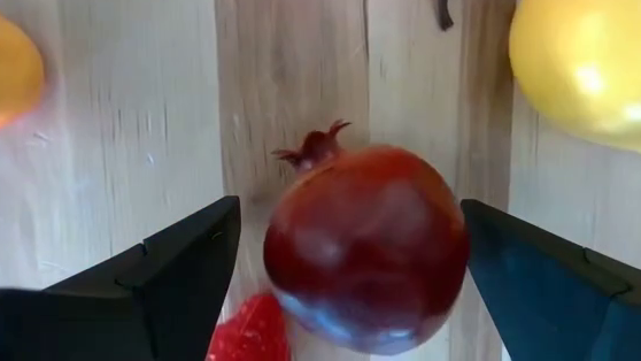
From the camera's view, to reach the dark-red pomegranate-like toy fruit near (364, 248), which way must the yellow lemon travel horizontally?
left

Is the width of the dark-red pomegranate-like toy fruit near (364, 248) under 2 centimeters? Answer yes or no.
No.

For reaching the yellow lemon, does the dark-red pomegranate-like toy fruit near (364, 248) go up or down in the picture?
up

